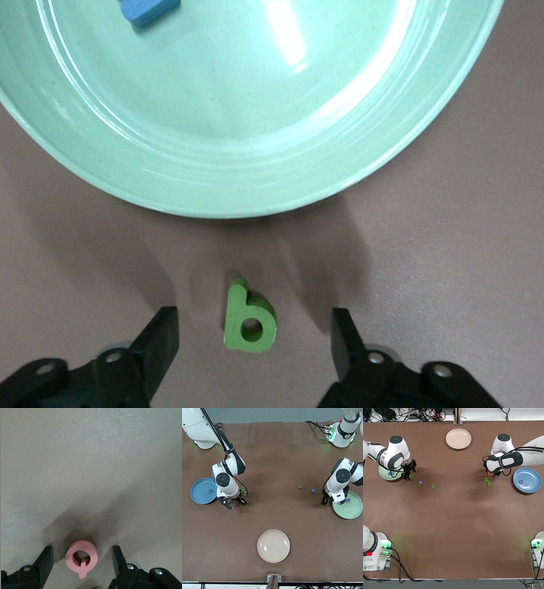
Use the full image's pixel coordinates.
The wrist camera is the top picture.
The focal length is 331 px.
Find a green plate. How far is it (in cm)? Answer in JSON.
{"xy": [255, 169], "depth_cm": 13.6}
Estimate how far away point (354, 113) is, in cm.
13.3
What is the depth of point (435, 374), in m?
0.100
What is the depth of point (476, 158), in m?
0.140
